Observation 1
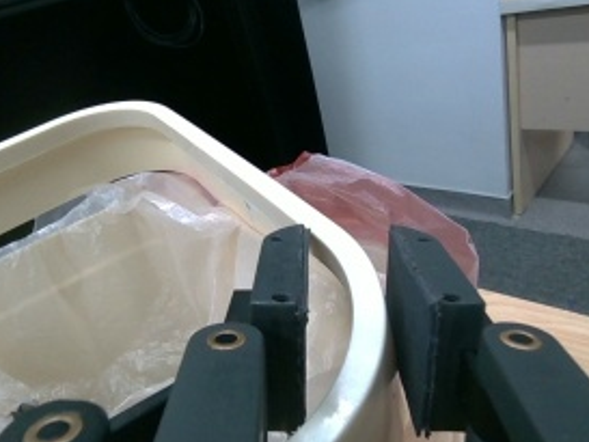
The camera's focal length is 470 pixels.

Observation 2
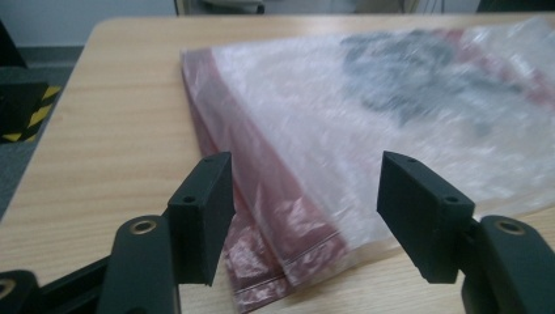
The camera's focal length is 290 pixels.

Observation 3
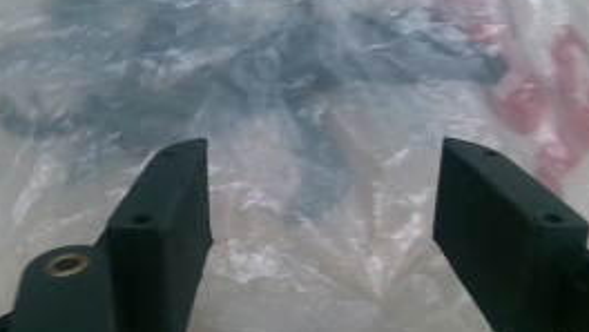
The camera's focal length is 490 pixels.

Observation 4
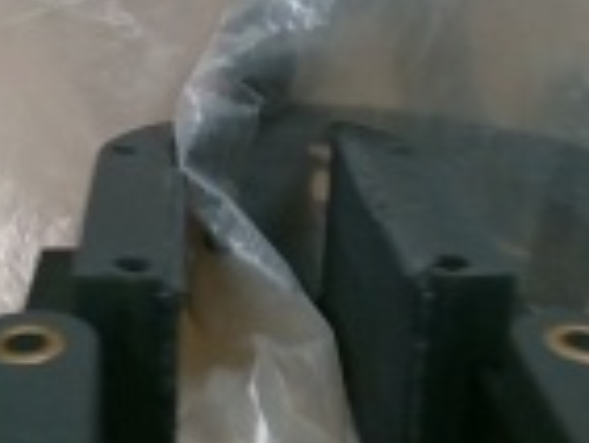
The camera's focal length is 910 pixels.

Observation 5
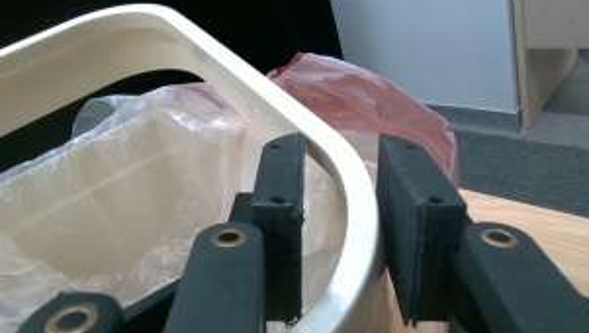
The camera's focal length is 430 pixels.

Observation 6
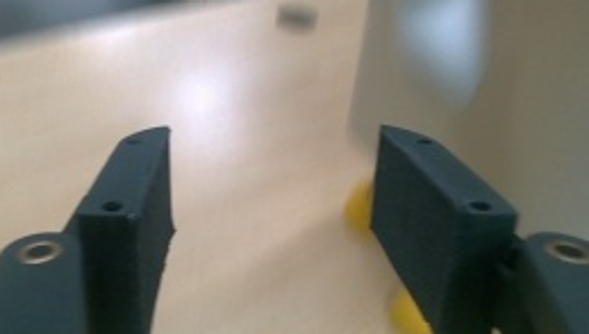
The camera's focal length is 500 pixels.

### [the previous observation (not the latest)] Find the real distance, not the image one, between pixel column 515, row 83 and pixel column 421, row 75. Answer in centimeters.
36 cm.

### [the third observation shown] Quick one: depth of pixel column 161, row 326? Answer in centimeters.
7 cm.

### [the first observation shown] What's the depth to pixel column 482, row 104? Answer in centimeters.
146 cm.

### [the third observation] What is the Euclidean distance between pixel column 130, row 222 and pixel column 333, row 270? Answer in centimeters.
8 cm.

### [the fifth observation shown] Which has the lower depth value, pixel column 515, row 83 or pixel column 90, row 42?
Pixel column 90, row 42.

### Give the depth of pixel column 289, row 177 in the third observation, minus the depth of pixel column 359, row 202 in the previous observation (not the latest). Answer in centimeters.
7 cm.

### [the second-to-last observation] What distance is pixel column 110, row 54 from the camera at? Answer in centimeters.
22 cm.

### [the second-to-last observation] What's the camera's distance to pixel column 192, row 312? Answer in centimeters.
6 cm.

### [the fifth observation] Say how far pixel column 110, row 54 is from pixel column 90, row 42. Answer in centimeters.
1 cm.

